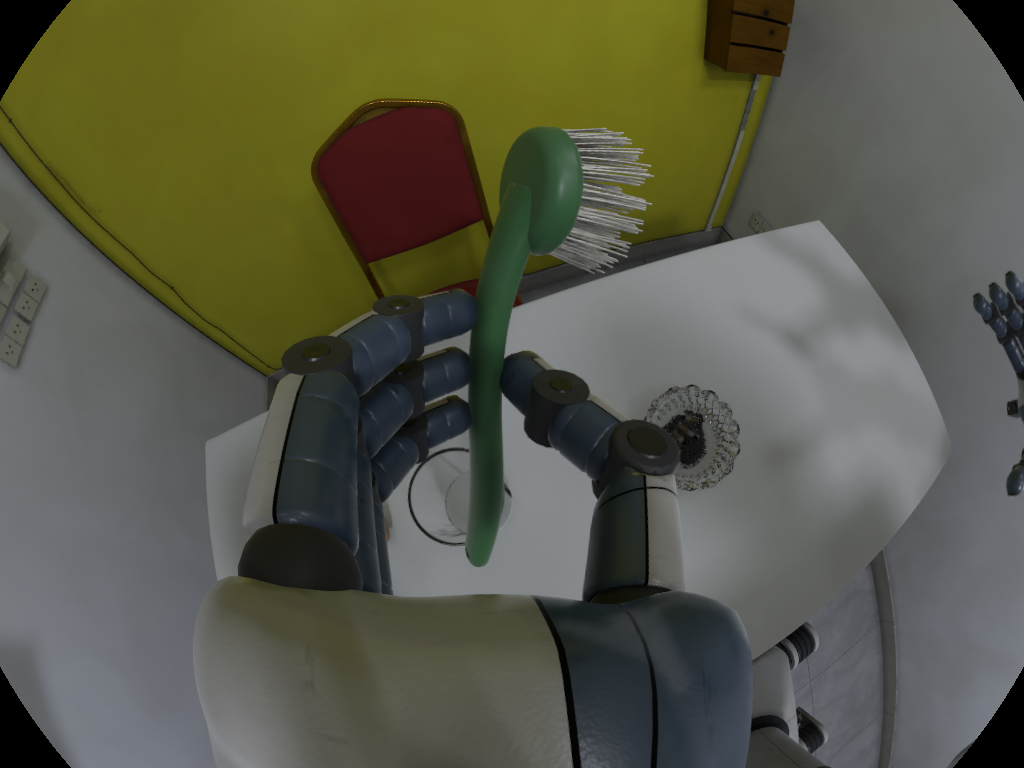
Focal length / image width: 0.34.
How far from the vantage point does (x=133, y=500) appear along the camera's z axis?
0.501 m

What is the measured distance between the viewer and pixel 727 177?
3.390ft

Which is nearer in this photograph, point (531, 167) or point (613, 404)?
point (531, 167)

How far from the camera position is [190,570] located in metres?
0.605

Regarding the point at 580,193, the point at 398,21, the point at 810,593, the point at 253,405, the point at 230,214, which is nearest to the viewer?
the point at 580,193

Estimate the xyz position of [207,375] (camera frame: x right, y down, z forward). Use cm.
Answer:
(-110.9, -3.1, 94.8)

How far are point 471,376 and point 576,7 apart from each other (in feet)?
3.058

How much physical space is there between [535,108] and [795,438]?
0.913 metres

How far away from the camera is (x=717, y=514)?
1.011ft

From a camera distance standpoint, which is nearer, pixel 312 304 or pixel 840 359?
pixel 840 359

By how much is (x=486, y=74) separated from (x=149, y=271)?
1128 millimetres

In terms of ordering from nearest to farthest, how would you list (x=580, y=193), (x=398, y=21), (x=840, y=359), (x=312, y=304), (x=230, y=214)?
(x=580, y=193) < (x=840, y=359) < (x=398, y=21) < (x=230, y=214) < (x=312, y=304)

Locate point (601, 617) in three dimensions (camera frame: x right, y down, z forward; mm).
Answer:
(10, 27, 34)

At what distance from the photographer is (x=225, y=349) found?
1.073 metres

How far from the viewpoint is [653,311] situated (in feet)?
1.342

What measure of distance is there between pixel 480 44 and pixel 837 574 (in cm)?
112.0

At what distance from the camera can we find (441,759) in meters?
0.016

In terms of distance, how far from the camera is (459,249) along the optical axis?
1.109 metres

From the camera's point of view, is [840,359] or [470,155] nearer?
[840,359]

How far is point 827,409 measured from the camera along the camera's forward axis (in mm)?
325

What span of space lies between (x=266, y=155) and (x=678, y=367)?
0.976 metres

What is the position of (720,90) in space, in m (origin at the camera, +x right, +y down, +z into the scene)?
(0.653, -0.919, 0.691)

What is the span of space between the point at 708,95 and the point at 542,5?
1.983 ft
